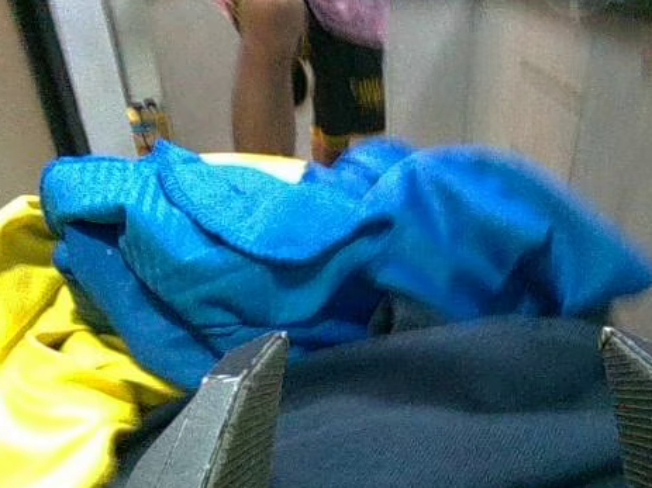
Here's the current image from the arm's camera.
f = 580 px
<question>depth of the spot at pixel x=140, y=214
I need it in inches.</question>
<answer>8</answer>
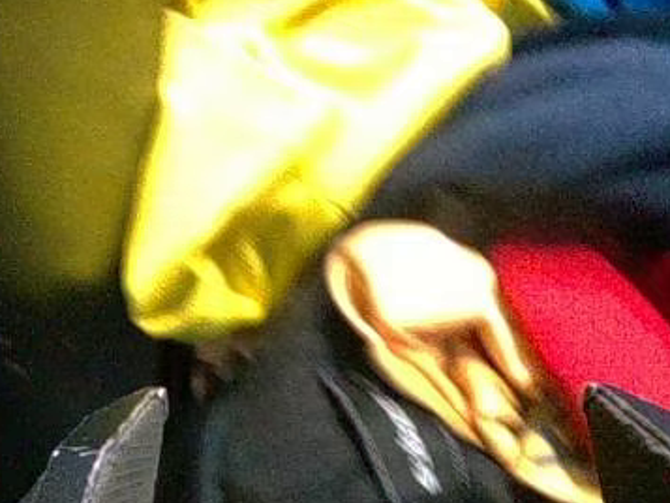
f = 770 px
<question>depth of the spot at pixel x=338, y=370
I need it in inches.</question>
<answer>8</answer>
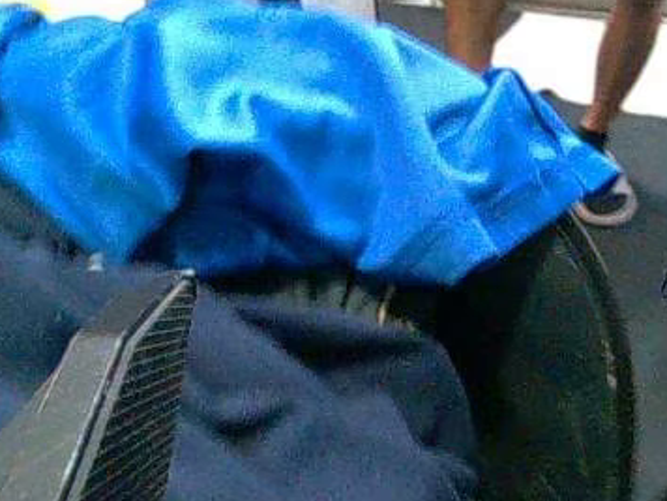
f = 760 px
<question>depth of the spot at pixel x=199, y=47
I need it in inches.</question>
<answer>11</answer>
